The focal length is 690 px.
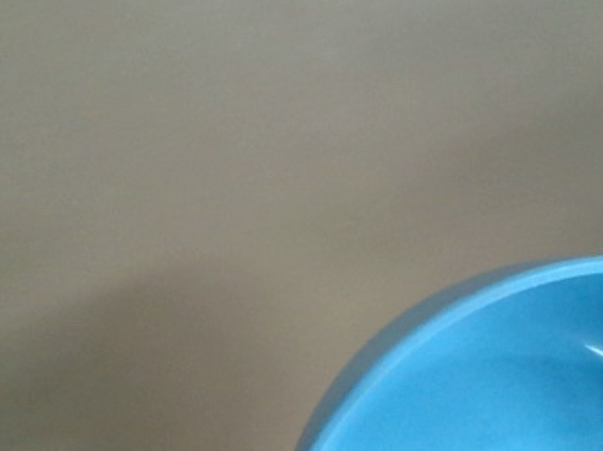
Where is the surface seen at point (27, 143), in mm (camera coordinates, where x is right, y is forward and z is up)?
(-136, 348, 40)

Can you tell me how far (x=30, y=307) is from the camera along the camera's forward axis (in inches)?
14.26

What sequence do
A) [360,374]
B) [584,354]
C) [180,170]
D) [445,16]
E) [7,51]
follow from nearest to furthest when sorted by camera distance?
[360,374] < [584,354] < [7,51] < [180,170] < [445,16]

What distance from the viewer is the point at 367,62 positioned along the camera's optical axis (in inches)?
15.44

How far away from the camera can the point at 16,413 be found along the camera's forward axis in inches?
14.58

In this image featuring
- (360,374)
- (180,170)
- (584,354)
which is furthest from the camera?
(180,170)

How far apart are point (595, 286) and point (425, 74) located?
272 millimetres

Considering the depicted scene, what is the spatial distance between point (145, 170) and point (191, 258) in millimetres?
54

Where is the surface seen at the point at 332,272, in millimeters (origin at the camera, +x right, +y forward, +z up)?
(19, 410, -28)

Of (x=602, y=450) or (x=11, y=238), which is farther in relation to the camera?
(x=11, y=238)

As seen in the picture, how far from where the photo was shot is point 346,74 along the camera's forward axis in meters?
0.39

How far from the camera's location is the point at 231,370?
1.322 ft

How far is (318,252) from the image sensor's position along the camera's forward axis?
0.41 m

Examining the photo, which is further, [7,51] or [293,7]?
[293,7]

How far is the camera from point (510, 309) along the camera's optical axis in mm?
164

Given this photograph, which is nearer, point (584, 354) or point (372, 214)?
point (584, 354)

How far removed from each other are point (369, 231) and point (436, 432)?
24.6 centimetres

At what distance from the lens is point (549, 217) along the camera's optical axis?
0.45m

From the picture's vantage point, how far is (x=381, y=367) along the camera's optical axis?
5.18 inches

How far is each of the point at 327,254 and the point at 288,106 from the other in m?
0.09

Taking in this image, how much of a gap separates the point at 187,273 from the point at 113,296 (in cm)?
4.2

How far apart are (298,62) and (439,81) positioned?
0.285ft

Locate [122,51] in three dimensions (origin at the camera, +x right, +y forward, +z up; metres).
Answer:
(-0.090, 0.354, 0.087)
